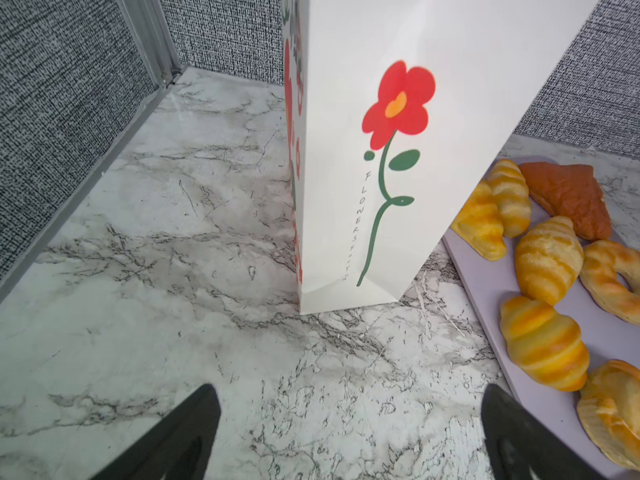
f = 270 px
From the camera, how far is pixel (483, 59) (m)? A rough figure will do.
approx. 0.10 meters
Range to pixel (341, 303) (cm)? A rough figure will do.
approx. 27 centimeters
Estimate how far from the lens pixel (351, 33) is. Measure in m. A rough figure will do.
approx. 0.09 meters
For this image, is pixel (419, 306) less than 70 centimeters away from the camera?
yes
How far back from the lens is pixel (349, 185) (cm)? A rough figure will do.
approx. 15 centimeters
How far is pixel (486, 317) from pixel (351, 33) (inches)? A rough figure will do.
approx. 12 inches
